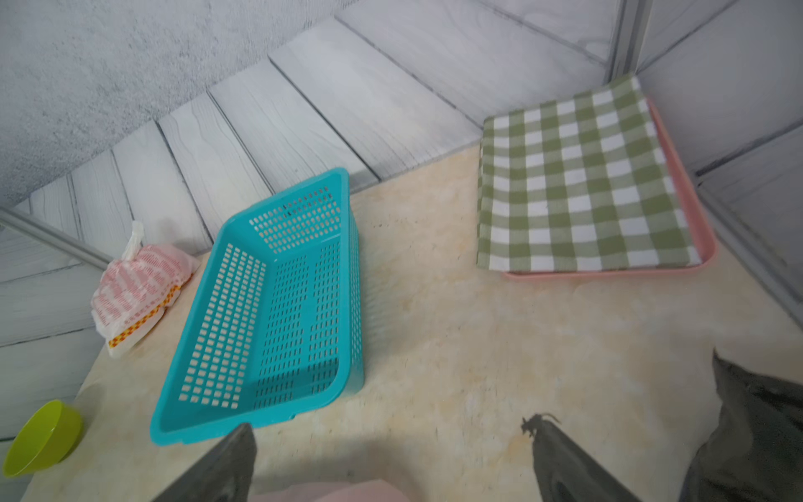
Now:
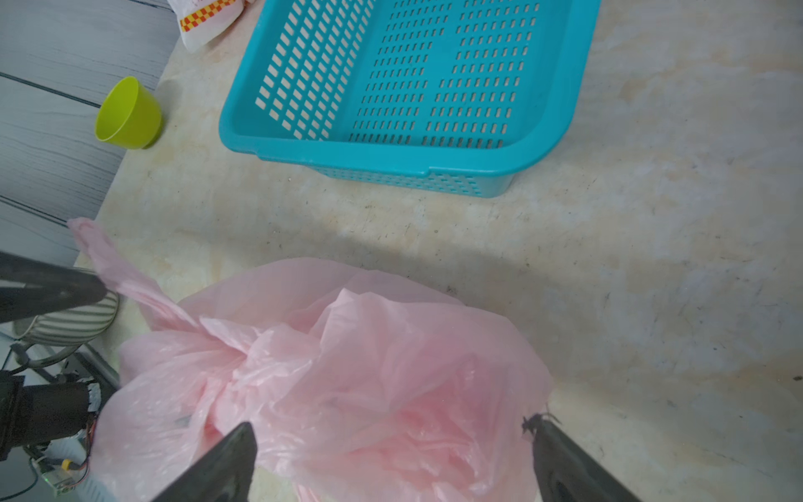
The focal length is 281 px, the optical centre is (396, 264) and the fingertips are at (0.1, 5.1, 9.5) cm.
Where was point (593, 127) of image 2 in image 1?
[397, 329]
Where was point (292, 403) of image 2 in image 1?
out of view
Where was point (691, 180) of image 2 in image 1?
[448, 343]
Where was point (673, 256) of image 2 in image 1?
[456, 389]
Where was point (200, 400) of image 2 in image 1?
out of view
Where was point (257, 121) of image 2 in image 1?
[181, 412]
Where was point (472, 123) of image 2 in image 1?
[334, 348]
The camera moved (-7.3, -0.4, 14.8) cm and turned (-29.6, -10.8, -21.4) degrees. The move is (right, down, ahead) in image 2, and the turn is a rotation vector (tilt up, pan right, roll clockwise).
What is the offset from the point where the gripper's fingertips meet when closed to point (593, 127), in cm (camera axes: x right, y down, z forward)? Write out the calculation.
Match in image 1: (397, 329)
Lens distortion: small
Without the rotation = (397, 329) rotated by (29.6, 10.8, 21.4) degrees = (454, 189)
Parallax in x = 454 - 593 = -139 px
Pixels from centre = 454 - 396 = 58 px
Depth = (focal length * move right - pixels from centre * move ahead) / parallax = (281 * (-7.3) - 58 * 14.8) / (-139) = (-2051.3 - 858.4) / (-139) = -2909.7 / (-139) = 20.9 cm
Right of the camera: about 14.7 cm
Down from the camera: about -9.6 cm
Offset = (right, down, depth) - fingertips = (14.7, -9.6, 20.9) - (0.1, 5.1, 9.5) = (14.6, -14.7, 11.4) cm
Between the fingers? no
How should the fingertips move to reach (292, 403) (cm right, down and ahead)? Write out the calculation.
Match in image 1: out of view, so can't triangulate
Depth: about 11.8 cm
Right of the camera: about -4.4 cm
Down from the camera: about 5.4 cm
Offset = (right, down, depth) - fingertips = (-4.4, 5.4, 11.8) - (0.1, 5.1, 9.5) = (-4.5, 0.3, 2.3) cm
Between the fingers? no
